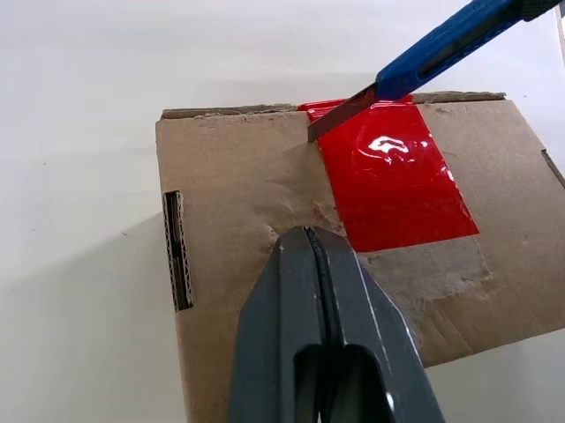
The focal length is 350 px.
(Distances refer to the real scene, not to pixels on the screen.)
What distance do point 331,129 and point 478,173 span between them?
0.06m

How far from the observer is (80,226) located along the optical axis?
0.15 m

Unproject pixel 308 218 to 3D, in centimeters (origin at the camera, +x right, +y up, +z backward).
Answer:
(0.8, -0.2, -10.8)

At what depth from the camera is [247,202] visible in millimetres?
107

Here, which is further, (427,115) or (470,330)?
(427,115)

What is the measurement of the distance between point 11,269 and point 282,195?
0.383 feet

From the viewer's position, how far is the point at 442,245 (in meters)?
0.11

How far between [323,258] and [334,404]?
31 mm

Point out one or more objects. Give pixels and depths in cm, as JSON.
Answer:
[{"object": "tape", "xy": [396, 181], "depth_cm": 11.9}]

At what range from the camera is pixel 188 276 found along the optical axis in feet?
0.31

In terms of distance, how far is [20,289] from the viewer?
0.14 metres

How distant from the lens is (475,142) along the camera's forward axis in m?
0.13

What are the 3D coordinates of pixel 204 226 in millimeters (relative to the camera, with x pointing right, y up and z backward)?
(-23, -4, -101)

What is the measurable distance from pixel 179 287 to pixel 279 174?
0.05 m

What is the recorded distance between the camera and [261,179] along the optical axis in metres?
0.11

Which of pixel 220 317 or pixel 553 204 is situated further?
pixel 553 204

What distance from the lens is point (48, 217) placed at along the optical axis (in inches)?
5.91
